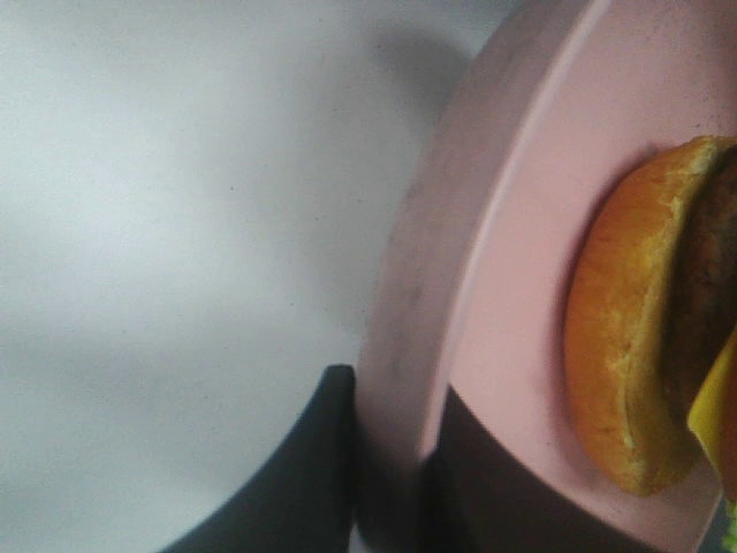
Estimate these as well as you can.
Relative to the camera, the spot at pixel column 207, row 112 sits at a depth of 7.1 in.
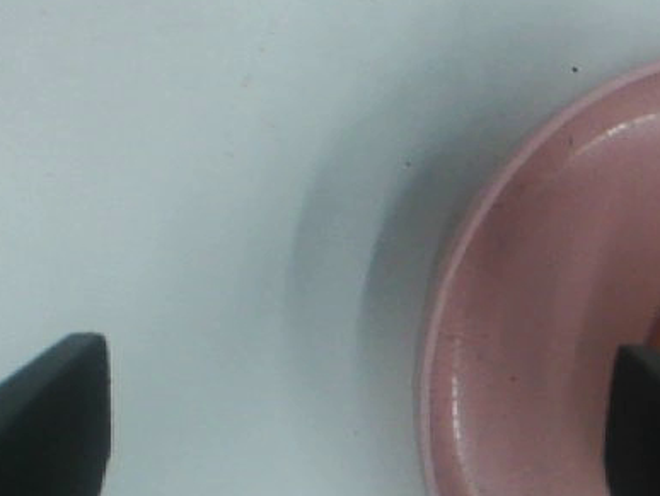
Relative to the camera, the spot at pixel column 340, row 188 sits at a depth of 9.9 in.
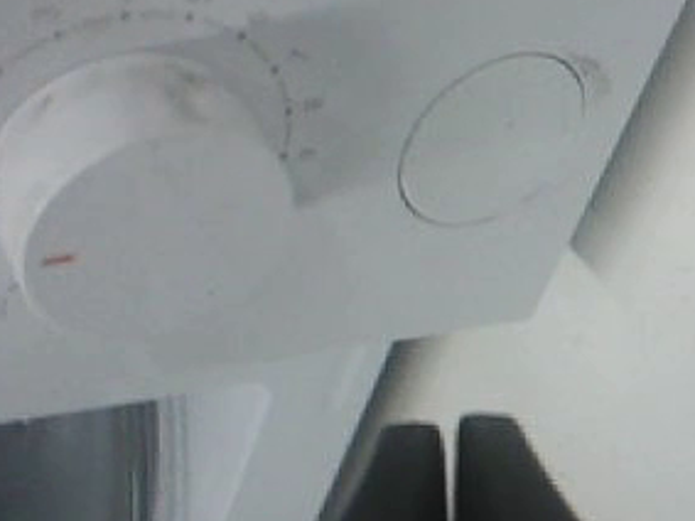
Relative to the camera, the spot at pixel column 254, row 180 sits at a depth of 6.1 in.
